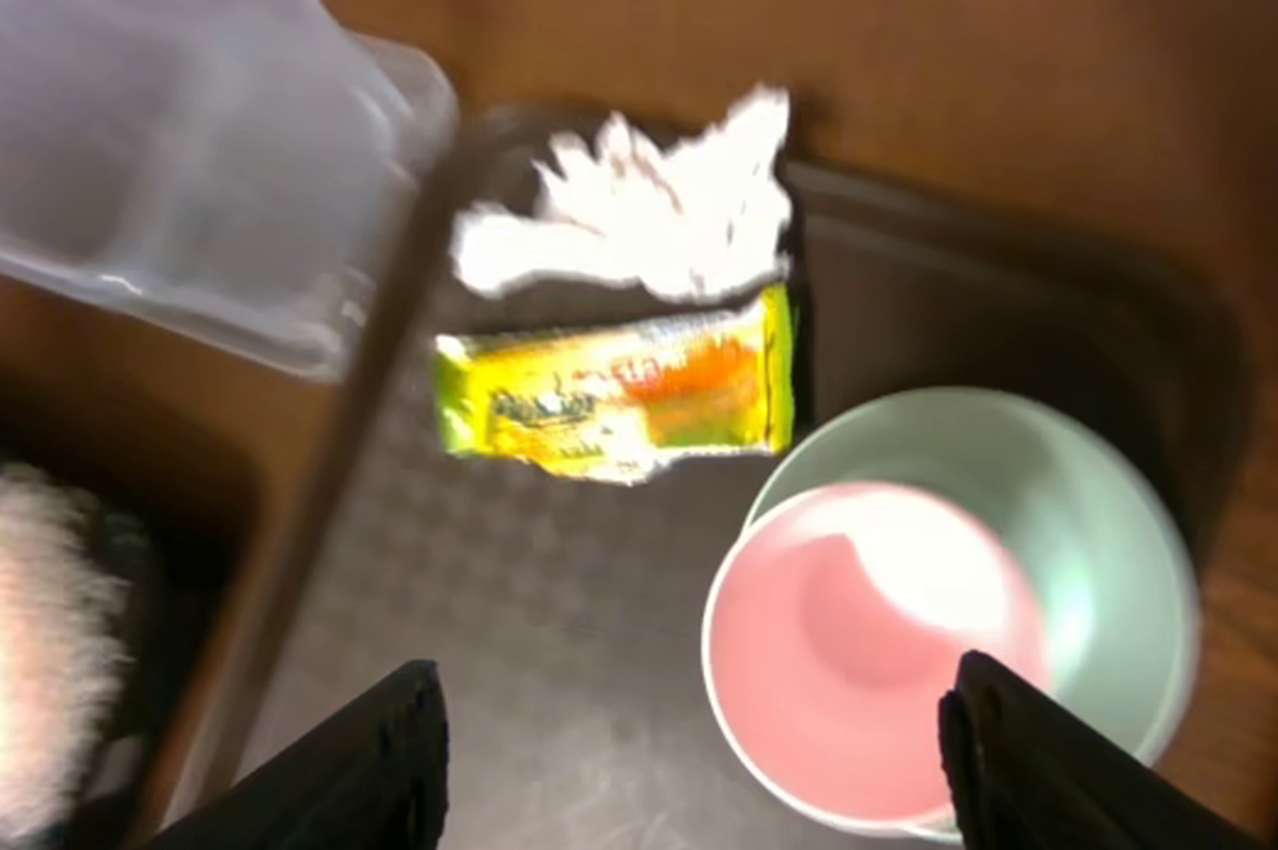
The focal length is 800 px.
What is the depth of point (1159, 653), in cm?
20.6
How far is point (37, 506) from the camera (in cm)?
34.3
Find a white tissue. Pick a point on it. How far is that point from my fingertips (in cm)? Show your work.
Where the fingertips would meet: pixel (680, 727), depth ~ 9.5 cm
White tissue: pixel (665, 221), depth ~ 28.2 cm
Forward = object depth - fingertip depth = 28.2 - 9.5 = 18.7 cm
Right of the fingertips ~ -0.6 cm
Down from the fingertips ~ -11.1 cm
Total distance = sqrt(forward**2 + right**2 + down**2) = sqrt(18.7**2 + (-0.6)**2 + (-11.1)**2) = 21.8 cm
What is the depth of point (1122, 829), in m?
0.061
